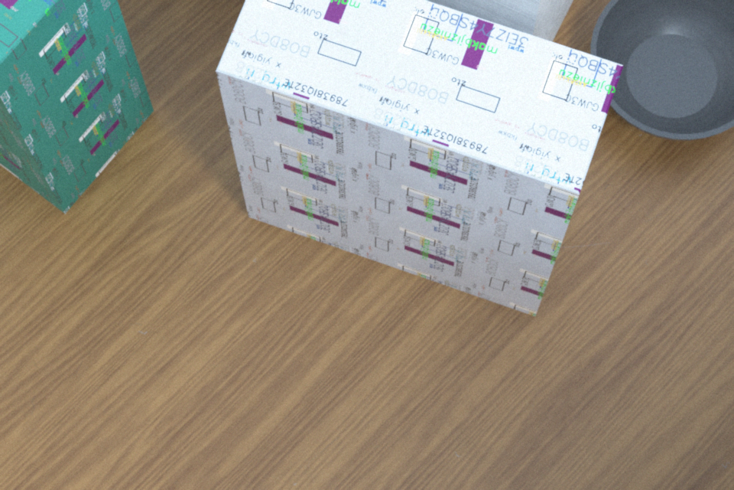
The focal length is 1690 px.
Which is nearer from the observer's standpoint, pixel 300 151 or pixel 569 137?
pixel 569 137

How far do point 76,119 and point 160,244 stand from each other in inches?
3.72

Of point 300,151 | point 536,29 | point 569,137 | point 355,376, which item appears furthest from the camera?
point 355,376

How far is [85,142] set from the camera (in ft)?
2.814

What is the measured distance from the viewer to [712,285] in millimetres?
885

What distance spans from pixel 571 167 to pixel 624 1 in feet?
0.778

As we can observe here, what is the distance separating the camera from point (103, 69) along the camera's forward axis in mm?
819

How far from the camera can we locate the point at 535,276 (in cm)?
81.6

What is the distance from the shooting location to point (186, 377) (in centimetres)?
87.1

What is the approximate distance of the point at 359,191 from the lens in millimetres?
790

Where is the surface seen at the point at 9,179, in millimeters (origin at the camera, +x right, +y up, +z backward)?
(-191, 35, -903)

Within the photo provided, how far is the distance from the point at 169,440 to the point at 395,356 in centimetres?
12.4

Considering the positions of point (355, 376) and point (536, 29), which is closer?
point (536, 29)

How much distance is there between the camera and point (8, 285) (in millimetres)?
886

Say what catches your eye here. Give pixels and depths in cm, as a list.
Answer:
- box (414,136): 69.9 cm

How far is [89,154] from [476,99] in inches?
10.00

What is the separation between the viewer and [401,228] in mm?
820

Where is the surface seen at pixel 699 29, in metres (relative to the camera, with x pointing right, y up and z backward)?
(0.181, 0.117, -0.920)
